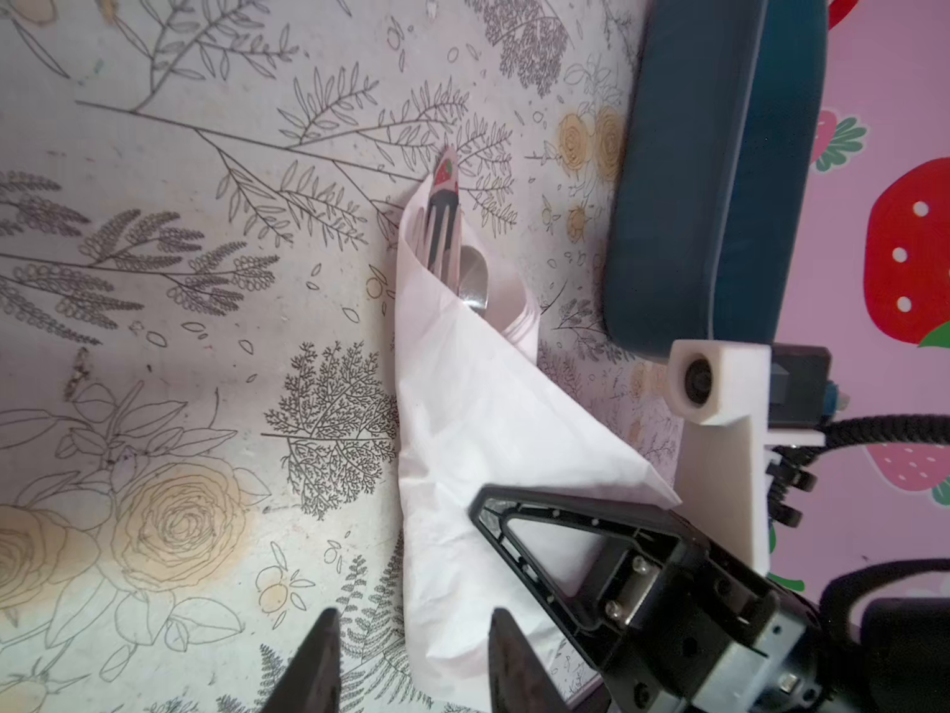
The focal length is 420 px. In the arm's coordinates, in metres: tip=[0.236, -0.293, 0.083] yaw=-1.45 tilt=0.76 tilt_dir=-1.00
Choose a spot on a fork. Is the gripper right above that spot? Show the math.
Fork: at (441, 216)
Where the gripper would land: (278, 519)
Gap right in the picture ≈ 0.072 m
Gap up in the picture ≈ 0.105 m
Picture right, in the arm's axes = (cos(yaw), sin(yaw)) = (cos(-1.45), sin(-1.45)) = (0.121, -0.993)
Picture up, in the arm's axes = (-sin(yaw), cos(yaw)) = (0.993, 0.121)
Move = gap right × picture right + gap up × picture up = 0.072 × (0.121, -0.993) + 0.105 × (0.993, 0.121) = (0.113, -0.059) m
Goal = tip + move = (0.236, -0.293) + (0.113, -0.059) = (0.349, -0.352) m
Length of the move = √(0.113² + (-0.059)²) = 0.127 m
Lined up (within 0.02 m)? 0.127 ≥ 0.02, so no
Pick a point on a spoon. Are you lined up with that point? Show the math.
Spoon: at (474, 288)
Where the gripper would land: (278, 519)
Gap right in the picture ≈ 0.087 m
Gap up in the picture ≈ 0.078 m
Picture right, in the arm's axes = (cos(yaw), sin(yaw)) = (cos(-1.45), sin(-1.45)) = (0.121, -0.993)
Picture up, in the arm's axes = (-sin(yaw), cos(yaw)) = (0.993, 0.121)
Move = gap right × picture right + gap up × picture up = 0.087 × (0.121, -0.993) + 0.078 × (0.993, 0.121) = (0.088, -0.077) m
Goal = tip + move = (0.236, -0.293) + (0.088, -0.077) = (0.324, -0.370) m
Length of the move = √(0.088² + (-0.077)²) = 0.117 m
Lined up (within 0.02 m)? 0.117 ≥ 0.02, so no
